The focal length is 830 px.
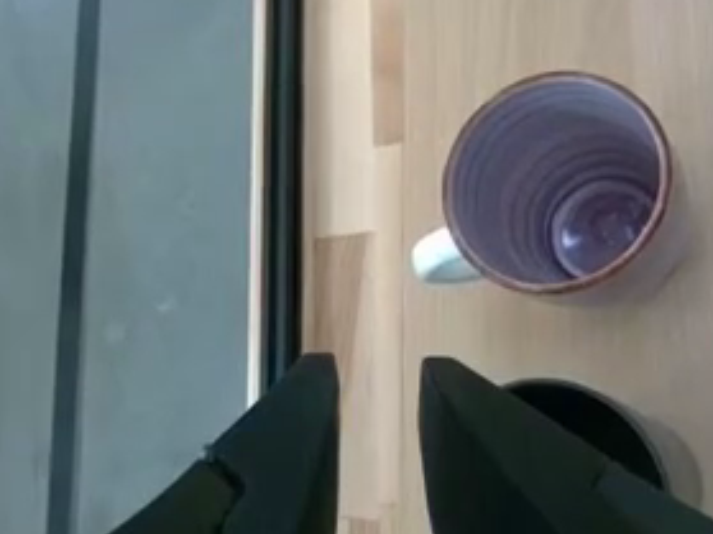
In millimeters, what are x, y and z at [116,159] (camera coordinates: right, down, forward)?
(-555, -247, 1868)

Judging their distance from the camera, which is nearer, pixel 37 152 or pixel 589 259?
pixel 589 259

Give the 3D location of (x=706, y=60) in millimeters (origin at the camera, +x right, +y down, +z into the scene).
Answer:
(168, -100, 407)

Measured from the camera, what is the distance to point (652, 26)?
0.42m

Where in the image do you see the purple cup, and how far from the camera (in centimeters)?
(558, 185), 39.1 centimeters

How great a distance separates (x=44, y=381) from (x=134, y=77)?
729mm

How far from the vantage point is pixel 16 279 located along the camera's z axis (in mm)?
1955

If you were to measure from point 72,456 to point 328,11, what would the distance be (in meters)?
1.43

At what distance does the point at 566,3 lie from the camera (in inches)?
17.49

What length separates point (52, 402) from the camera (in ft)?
5.93

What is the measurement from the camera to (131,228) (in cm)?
179.8

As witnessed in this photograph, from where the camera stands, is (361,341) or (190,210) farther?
(190,210)

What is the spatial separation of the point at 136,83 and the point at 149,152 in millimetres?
193

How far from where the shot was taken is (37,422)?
1.82 meters

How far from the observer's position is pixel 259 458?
0.248 ft

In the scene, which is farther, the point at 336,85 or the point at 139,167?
the point at 139,167

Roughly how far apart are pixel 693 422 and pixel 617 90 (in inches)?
6.18

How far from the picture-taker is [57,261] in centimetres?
189.5
